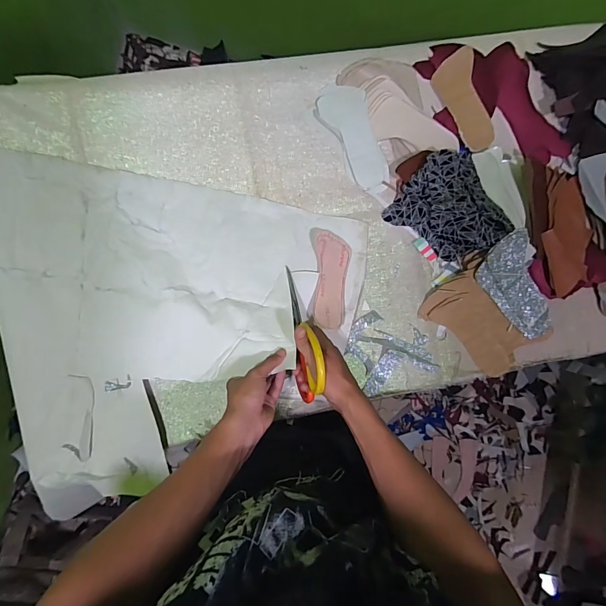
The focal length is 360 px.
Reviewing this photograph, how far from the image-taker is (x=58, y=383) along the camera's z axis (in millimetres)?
566

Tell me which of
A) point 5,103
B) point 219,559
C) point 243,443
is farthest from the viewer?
point 5,103

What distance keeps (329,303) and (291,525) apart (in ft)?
1.113

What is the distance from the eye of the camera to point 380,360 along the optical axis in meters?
0.631

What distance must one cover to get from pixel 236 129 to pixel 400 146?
0.913ft

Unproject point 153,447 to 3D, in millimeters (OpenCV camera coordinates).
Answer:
(-234, 226, 569)

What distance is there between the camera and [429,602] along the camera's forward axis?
271 millimetres

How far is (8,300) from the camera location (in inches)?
22.20

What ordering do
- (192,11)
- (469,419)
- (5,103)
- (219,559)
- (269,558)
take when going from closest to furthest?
1. (219,559)
2. (269,558)
3. (5,103)
4. (192,11)
5. (469,419)

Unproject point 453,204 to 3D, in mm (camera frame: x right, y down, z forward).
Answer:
(244, -160, 588)

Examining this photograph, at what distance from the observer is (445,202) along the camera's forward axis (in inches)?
23.30

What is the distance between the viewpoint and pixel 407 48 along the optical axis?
64.7 cm

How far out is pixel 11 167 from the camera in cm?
55.4

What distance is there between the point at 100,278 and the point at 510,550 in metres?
1.791

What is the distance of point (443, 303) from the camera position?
641mm

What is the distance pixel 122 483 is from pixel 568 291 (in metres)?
0.819

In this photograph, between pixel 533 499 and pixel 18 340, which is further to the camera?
pixel 533 499

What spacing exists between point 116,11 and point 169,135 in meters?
0.965

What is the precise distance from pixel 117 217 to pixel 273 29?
1070 millimetres

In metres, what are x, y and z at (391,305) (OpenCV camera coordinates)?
(0.156, 0.005, 0.641)

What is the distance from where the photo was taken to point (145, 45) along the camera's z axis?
1290 mm

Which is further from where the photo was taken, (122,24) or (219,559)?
(122,24)

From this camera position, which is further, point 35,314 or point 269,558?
point 35,314
